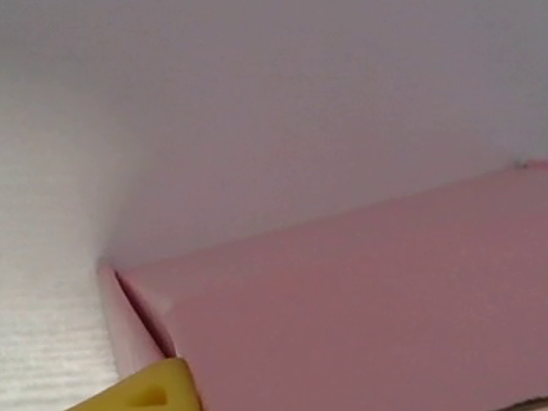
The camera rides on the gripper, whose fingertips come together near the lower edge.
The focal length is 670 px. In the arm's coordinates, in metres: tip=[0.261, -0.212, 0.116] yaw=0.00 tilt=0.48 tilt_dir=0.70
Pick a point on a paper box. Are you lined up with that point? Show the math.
Paper box: at (481, 318)
Where the gripper would land: (91, 227)
Offset right in the image ~ 0.037 m
Offset up in the image ~ 0.010 m (measured in the arm's xy plane; from this camera angle, the point appears below the landing spot)
Image right, in the arm's axes = (cos(yaw), sin(yaw)) = (cos(0.00), sin(0.00)) = (1.000, 0.000)
Image up, in the arm's axes = (-sin(yaw), cos(yaw)) = (0.000, 1.000)
Move = offset right * image right + offset up * image up = 0.037 * (1.000, 0.000) + 0.010 * (0.000, 1.000) = (0.037, 0.010) m
Target = tip + move = (0.261, -0.212) + (0.037, 0.010) = (0.298, -0.202) m
Length of the move = sqrt(0.037**2 + 0.010**2) = 0.038 m
Lined up (within 0.02 m)? 0.038 >= 0.02, so no
